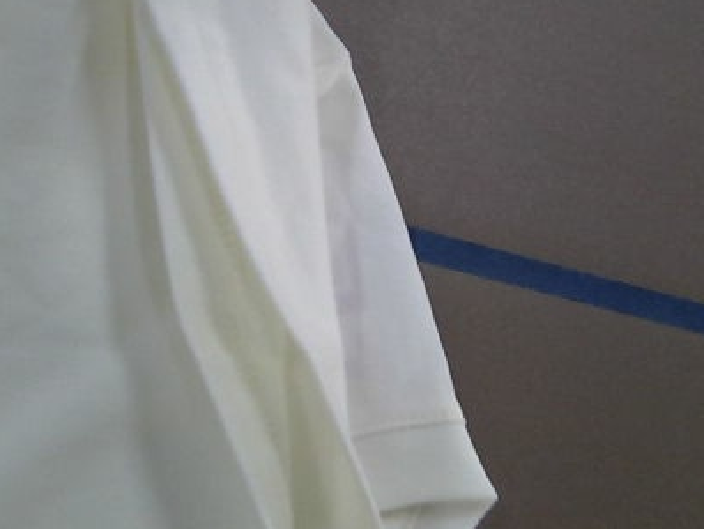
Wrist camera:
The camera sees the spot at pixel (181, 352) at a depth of 20.9 cm.
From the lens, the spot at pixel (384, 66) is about 25.7 cm away.
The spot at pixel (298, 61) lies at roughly 23.5 cm from the camera.
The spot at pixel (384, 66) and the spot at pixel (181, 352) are 11.1 cm apart.
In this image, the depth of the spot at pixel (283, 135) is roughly 23.0 cm.
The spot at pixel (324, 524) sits 20.5 cm from the camera.
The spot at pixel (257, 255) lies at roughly 21.7 cm from the camera.
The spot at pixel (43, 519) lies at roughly 19.0 cm from the camera.
